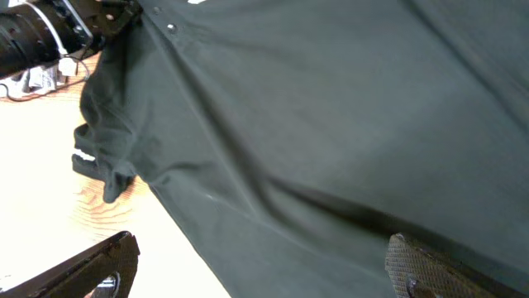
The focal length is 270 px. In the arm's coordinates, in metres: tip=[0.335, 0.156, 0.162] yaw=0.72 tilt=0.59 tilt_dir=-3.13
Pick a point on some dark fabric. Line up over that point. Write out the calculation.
Dark fabric: at (312, 120)
Where the gripper would land: (347, 176)
Offset right in the picture ~ -0.035 m
Offset up in the picture ~ 0.052 m
Picture right, in the arm's axes = (cos(yaw), sin(yaw)) = (cos(0.72), sin(0.72)) = (0.752, 0.659)
Picture up, in the arm's axes = (-sin(yaw), cos(yaw)) = (-0.659, 0.752)
Move = offset right * picture right + offset up * picture up = -0.035 * (0.752, 0.659) + 0.052 * (-0.659, 0.752) = (-0.061, 0.016) m
Target = tip + move = (0.335, 0.156) + (-0.061, 0.016) = (0.274, 0.172) m
Distance to move = sqrt((-0.061)**2 + 0.016**2) = 0.063 m
Lined up before moving (within 0.02 m)? 0.063 >= 0.02, so no
